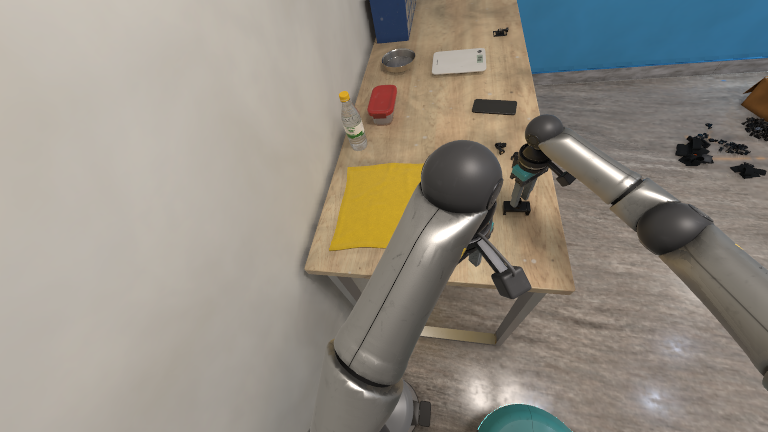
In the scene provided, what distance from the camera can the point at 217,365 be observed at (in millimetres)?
557

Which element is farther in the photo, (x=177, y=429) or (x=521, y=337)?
(x=521, y=337)

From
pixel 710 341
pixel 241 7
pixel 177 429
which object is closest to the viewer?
pixel 177 429

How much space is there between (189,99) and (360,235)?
0.525m

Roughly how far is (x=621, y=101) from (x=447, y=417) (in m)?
2.444

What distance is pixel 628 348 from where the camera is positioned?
1.344 meters

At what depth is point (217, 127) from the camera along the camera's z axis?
0.538 m

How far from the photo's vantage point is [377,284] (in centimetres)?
24.5

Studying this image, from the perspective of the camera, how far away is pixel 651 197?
0.478 metres

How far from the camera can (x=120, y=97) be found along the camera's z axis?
1.247 feet

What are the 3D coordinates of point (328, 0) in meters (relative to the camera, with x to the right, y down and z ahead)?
(-0.186, -0.722, 0.986)

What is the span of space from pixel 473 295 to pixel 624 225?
0.954 meters

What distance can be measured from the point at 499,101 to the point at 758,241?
1.635 m

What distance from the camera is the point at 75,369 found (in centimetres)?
34.3

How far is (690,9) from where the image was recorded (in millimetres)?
1881

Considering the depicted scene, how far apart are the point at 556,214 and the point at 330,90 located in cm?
81.8

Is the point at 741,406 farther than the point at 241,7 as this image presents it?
Yes

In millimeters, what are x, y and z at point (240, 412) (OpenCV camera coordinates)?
(-304, 417, 624)

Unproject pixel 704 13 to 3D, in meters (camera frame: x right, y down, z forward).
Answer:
(2.055, -1.298, 1.887)

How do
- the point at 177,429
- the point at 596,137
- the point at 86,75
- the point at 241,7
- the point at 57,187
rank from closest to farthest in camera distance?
the point at 57,187
the point at 86,75
the point at 177,429
the point at 241,7
the point at 596,137

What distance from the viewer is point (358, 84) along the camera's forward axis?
1323 millimetres

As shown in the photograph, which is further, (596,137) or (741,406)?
(596,137)

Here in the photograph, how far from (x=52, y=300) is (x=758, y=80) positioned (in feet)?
11.893
